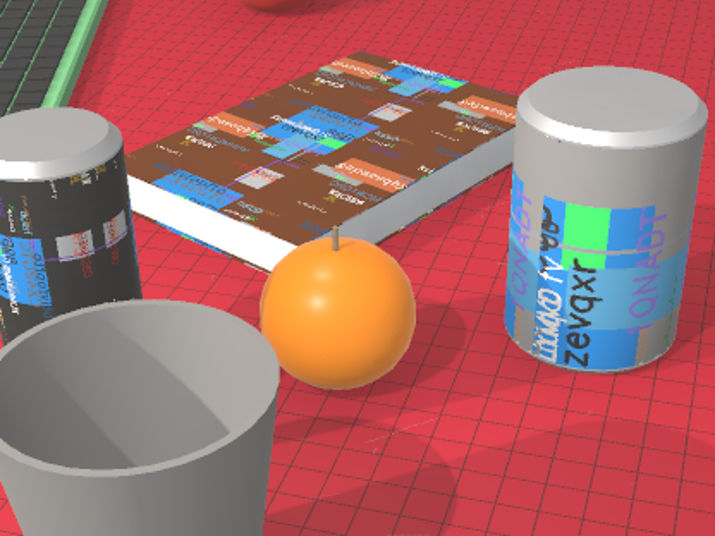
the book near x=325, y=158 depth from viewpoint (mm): 667
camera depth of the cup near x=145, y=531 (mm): 349
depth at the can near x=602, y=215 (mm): 495
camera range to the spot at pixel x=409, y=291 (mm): 517
